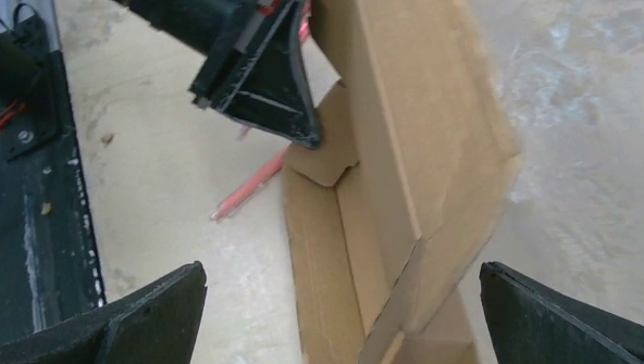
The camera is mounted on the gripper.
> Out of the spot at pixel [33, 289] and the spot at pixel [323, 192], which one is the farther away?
the spot at pixel [33, 289]
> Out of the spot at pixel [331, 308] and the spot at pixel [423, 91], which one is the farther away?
the spot at pixel [331, 308]
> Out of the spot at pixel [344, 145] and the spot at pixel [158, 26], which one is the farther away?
the spot at pixel [344, 145]
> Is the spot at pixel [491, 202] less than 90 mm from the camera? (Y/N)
N
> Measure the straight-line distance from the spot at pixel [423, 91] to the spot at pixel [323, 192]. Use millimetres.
237 mm
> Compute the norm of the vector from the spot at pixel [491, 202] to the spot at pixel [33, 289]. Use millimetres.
470 mm
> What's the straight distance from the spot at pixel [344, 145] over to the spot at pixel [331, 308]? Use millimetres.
121 mm
